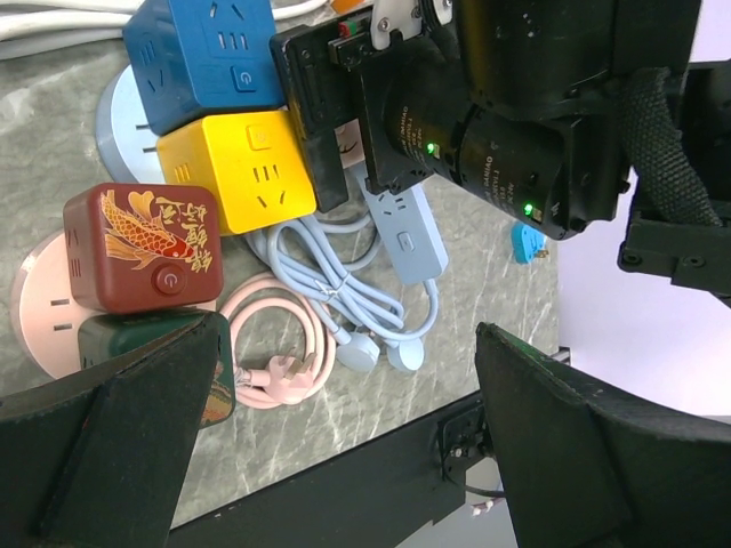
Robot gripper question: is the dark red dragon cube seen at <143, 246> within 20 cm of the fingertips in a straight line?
Yes.

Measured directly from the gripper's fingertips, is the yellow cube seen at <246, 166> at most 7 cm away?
No.

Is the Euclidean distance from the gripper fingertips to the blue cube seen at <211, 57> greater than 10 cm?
Yes.

